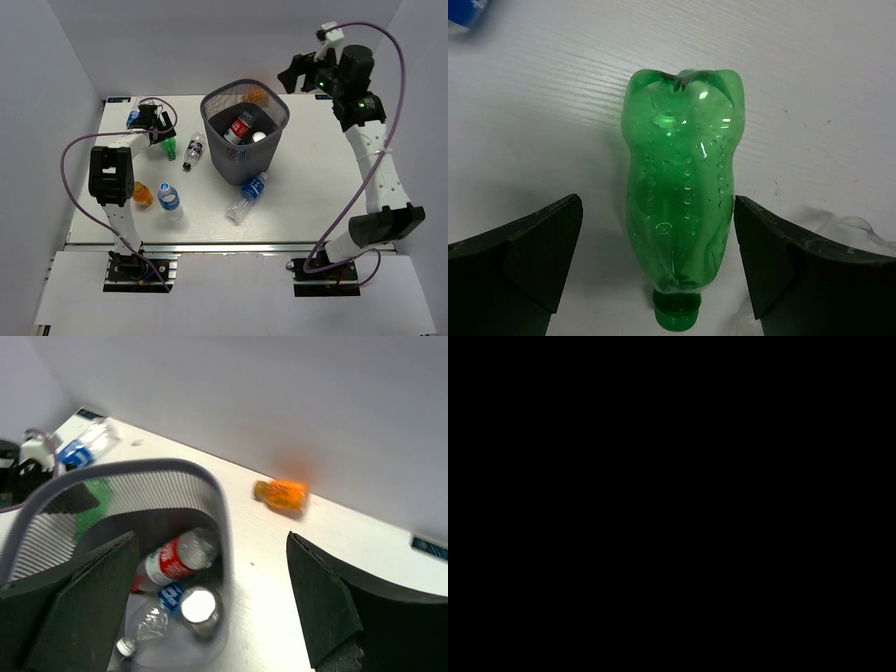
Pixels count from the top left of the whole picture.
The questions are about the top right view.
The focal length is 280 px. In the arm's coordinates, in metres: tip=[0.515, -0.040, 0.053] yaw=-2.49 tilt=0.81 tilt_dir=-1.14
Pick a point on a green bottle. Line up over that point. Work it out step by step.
Green bottle: at (682, 203)
Going straight down, the gripper lands at: (656, 201)
Offset right in the picture: about 0.008 m
Offset up in the picture: about 0.004 m
Picture right, in the arm's axes = (cos(yaw), sin(yaw)) = (cos(-2.49), sin(-2.49)) = (-0.795, -0.606)
Picture up, in the arm's axes = (-sin(yaw), cos(yaw)) = (0.606, -0.795)
Move = offset right * picture right + offset up * picture up = 0.008 * (-0.795, -0.606) + 0.004 * (0.606, -0.795) = (-0.004, -0.008) m
New position = tip + move = (0.515, -0.040) + (-0.004, -0.008) = (0.511, -0.048) m
Length of the move = sqrt((-0.004)^2 + (-0.008)^2) = 0.009 m
Lined up before the move (within 0.02 m)? 0.009 < 0.02, so yes
